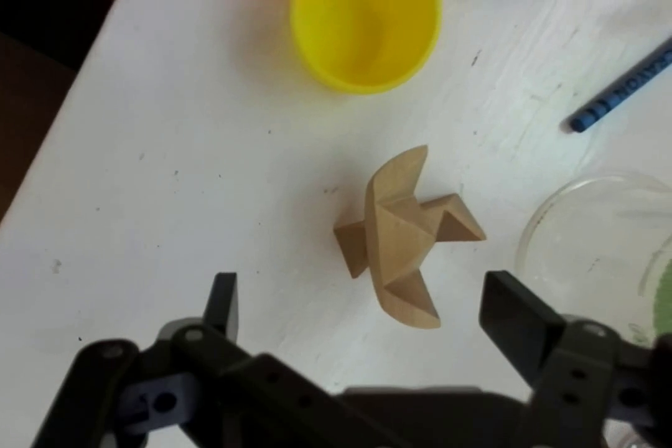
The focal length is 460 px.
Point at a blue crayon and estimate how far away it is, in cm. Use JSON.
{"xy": [643, 73], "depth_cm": 20.9}
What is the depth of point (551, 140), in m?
0.217
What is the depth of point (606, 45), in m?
0.211
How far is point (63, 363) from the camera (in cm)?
22.1
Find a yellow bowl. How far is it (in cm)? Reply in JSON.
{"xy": [366, 39], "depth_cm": 20.2}
